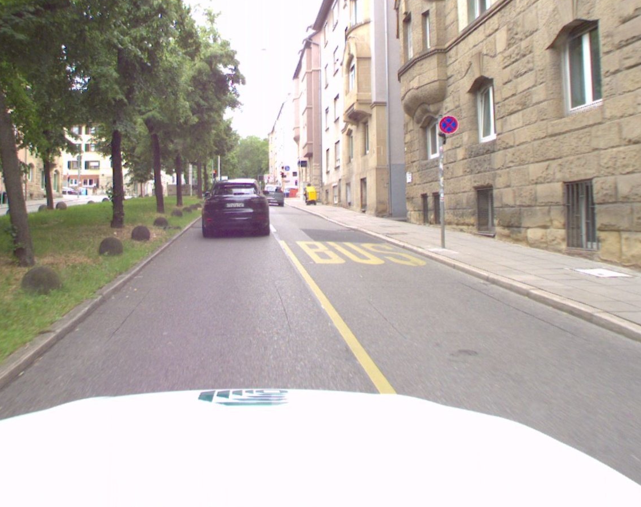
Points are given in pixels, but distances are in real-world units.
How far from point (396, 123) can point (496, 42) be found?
12.8 meters

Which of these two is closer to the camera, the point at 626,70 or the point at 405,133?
the point at 626,70

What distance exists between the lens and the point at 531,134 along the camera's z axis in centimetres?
1270

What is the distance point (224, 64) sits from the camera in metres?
20.8

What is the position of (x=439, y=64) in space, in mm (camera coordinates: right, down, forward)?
(3572, -5794, 17160)

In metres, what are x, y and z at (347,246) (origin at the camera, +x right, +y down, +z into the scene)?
(0.55, -0.20, 13.72)

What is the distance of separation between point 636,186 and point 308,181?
4407 centimetres

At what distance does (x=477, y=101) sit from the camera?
15856 millimetres

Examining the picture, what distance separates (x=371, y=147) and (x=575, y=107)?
16388mm

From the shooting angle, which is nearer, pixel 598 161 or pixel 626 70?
pixel 626 70

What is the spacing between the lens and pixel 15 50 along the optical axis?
8.74m

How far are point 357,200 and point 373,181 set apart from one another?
402 cm

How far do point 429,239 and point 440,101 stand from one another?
17.8 ft

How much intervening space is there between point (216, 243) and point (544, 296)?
27.2 feet

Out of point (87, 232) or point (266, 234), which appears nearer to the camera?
point (87, 232)

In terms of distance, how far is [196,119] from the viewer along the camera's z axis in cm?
2092

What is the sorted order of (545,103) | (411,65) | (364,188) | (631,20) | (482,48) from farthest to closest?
1. (364,188)
2. (411,65)
3. (482,48)
4. (545,103)
5. (631,20)

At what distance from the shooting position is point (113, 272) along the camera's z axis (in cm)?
874

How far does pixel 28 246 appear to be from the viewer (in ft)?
28.1

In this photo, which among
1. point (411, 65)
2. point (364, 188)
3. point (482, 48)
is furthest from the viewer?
point (364, 188)

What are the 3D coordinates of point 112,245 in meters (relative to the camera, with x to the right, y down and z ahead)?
(-4.23, -0.15, 10.72)

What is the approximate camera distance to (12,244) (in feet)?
32.1

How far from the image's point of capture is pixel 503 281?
895cm
